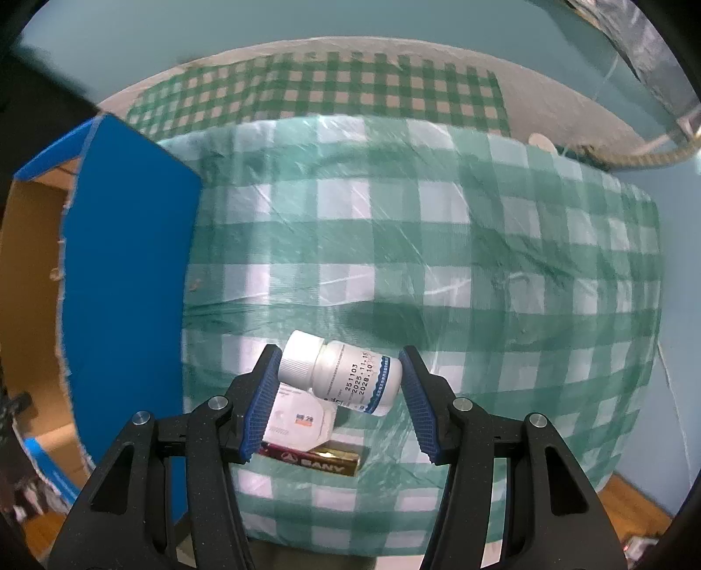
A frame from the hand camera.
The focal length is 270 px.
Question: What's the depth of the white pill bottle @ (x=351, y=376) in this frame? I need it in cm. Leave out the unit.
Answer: 10.6

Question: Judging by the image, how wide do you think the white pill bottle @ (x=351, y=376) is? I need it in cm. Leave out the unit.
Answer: 2.6

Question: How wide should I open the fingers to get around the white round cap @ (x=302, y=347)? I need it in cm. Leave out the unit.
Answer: 1.4

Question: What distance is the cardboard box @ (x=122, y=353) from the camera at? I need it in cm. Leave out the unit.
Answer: 11.6

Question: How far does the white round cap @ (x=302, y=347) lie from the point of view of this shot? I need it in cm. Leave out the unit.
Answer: 11.1

